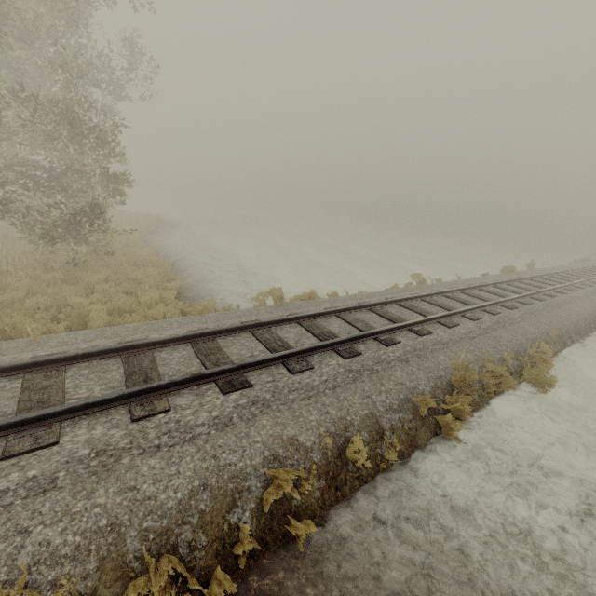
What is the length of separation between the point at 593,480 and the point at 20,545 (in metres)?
8.64

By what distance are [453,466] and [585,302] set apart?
46.1 feet

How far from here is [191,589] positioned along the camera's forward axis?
320 centimetres

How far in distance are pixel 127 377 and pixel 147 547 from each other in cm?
279

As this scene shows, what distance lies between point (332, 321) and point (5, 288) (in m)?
10.2

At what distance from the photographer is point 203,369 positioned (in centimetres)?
581

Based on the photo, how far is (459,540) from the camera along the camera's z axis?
4.11 meters

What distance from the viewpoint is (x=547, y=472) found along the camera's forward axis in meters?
5.50

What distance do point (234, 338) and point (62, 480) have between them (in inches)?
154

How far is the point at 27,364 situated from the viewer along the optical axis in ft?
16.7

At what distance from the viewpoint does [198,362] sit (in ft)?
19.7

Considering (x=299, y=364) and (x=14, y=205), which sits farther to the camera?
(x=14, y=205)

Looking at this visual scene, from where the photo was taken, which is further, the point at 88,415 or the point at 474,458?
the point at 474,458

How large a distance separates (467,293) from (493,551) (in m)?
10.2

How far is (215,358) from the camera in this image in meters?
6.11

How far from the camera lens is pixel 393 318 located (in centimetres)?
907

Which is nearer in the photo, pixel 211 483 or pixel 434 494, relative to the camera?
pixel 211 483

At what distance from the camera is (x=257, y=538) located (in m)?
3.67

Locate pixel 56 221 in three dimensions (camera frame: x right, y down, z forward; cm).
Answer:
(-831, -264, 1024)

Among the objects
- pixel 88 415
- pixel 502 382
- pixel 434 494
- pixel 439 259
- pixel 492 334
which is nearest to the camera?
pixel 88 415

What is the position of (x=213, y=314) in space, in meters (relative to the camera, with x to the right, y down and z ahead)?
(-2.43, 0.47, 8.58)

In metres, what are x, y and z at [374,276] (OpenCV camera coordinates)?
(4.81, -1.37, 18.67)

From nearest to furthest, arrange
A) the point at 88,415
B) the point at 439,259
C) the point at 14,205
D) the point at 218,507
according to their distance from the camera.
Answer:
the point at 218,507 → the point at 88,415 → the point at 14,205 → the point at 439,259
